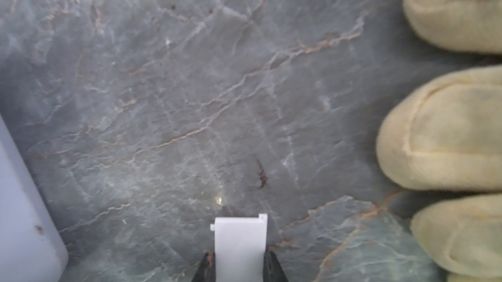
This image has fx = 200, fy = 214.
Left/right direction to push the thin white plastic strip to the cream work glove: right.
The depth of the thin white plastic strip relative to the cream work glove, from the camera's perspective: farther.
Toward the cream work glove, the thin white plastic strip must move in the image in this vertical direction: up.
